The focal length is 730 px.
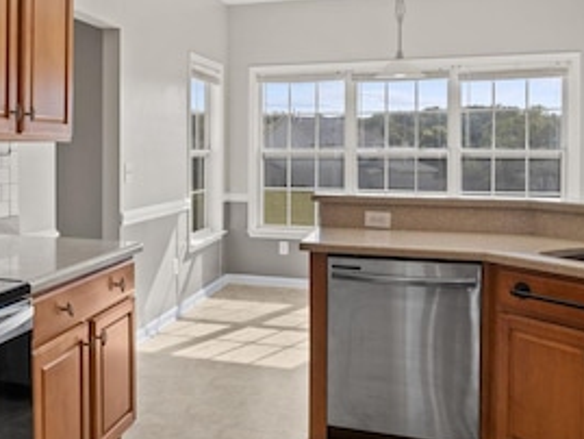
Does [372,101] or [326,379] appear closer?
[326,379]

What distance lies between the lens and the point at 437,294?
3254 mm

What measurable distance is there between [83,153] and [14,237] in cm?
148

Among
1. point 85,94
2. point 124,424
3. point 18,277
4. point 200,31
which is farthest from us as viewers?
point 200,31

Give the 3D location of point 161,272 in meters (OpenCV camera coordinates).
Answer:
(-0.95, 0.38, 5.25)

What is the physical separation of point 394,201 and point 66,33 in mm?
1897

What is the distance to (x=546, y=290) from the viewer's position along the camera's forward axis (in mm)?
3041

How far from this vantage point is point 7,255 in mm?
2627

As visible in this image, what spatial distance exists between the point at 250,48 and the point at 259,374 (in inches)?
141

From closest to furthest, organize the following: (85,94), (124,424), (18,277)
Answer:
(18,277)
(124,424)
(85,94)

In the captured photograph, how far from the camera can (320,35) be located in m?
6.79

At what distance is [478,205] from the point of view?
392 centimetres

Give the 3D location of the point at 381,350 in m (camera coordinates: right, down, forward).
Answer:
(0.36, 0.56, 3.34)

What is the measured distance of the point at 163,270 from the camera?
5298 mm

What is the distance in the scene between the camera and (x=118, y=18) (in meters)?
4.27

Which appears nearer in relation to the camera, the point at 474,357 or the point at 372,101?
the point at 474,357

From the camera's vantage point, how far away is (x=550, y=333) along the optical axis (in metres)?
3.02

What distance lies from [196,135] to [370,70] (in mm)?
1693

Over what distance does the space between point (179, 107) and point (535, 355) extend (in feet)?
10.9

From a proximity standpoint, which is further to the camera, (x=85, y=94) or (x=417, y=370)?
(x=85, y=94)

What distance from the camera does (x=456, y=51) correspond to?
6.63m

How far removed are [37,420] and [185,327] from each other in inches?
121

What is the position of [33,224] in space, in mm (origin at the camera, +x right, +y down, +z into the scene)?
(-1260, 32, 3421)
